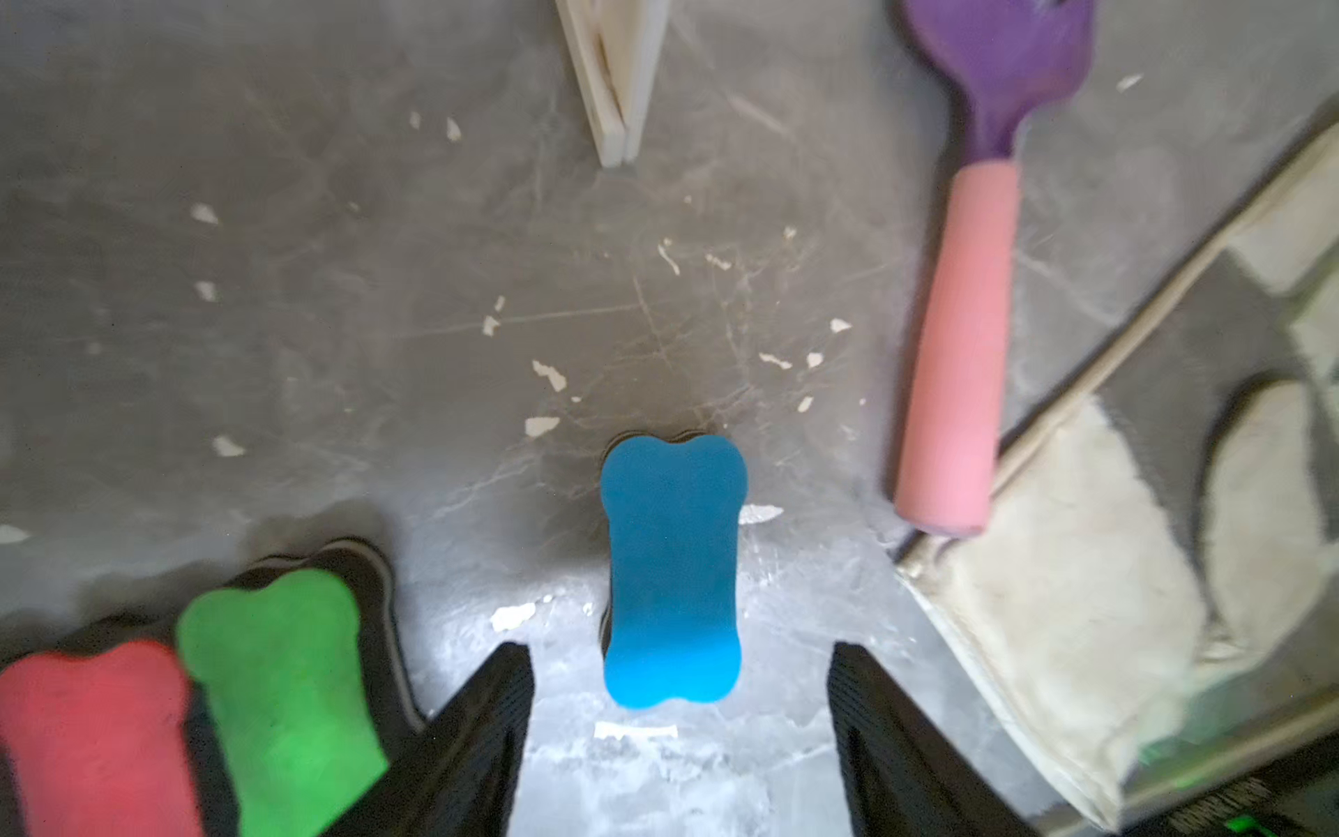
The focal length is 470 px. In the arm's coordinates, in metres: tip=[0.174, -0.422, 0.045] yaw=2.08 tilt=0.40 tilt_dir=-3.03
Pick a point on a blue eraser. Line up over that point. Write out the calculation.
Blue eraser: pixel (671, 573)
Where the gripper would land: (654, 594)
Error right in the picture ≈ 0.005 m
Error up in the picture ≈ 0.005 m
Picture right, in the arm's axes = (cos(yaw), sin(yaw)) = (cos(2.08), sin(2.08)) = (-0.487, 0.873)
Picture up, in the arm's axes = (-sin(yaw), cos(yaw)) = (-0.873, -0.487)
Move = error right × picture right + error up × picture up = 0.005 × (-0.487, 0.873) + 0.005 × (-0.873, -0.487) = (-0.007, 0.002) m
New position = tip + move = (0.174, -0.422) + (-0.007, 0.002) = (0.167, -0.420) m
Length of the move = √((-0.007)² + 0.002²) = 0.007 m
Lined up before the move (within 0.02 m)? 0.007 < 0.02, so yes
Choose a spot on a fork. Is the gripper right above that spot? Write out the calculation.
Fork: pixel (957, 364)
Where the gripper would land: (654, 594)
Error right in the picture ≈ 0.093 m
Error up in the picture ≈ 0.057 m
Picture right, in the arm's axes = (cos(yaw), sin(yaw)) = (cos(2.08), sin(2.08)) = (-0.487, 0.873)
Picture up, in the arm's axes = (-sin(yaw), cos(yaw)) = (-0.873, -0.487)
Move = error right × picture right + error up × picture up = 0.093 × (-0.487, 0.873) + 0.057 × (-0.873, -0.487) = (-0.095, 0.053) m
New position = tip + move = (0.174, -0.422) + (-0.095, 0.053) = (0.079, -0.369) m
Length of the move = √((-0.095)² + 0.053²) = 0.109 m
Lined up (within 0.02 m)? 0.109 ≥ 0.02, so no
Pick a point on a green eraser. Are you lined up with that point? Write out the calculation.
Green eraser: pixel (284, 681)
Where the gripper would land: (654, 594)
Error right in the picture ≈ -0.092 m
Error up in the picture ≈ -0.014 m
Picture right, in the arm's axes = (cos(yaw), sin(yaw)) = (cos(2.08), sin(2.08)) = (-0.487, 0.873)
Picture up, in the arm's axes = (-sin(yaw), cos(yaw)) = (-0.873, -0.487)
Move = error right × picture right + error up × picture up = -0.092 × (-0.487, 0.873) + (-0.014) × (-0.873, -0.487) = (0.057, -0.073) m
New position = tip + move = (0.174, -0.422) + (0.057, -0.073) = (0.231, -0.495) m
Length of the move = √(0.057² + (-0.073)²) = 0.093 m
Lined up (within 0.02 m)? 0.093 ≥ 0.02, so no
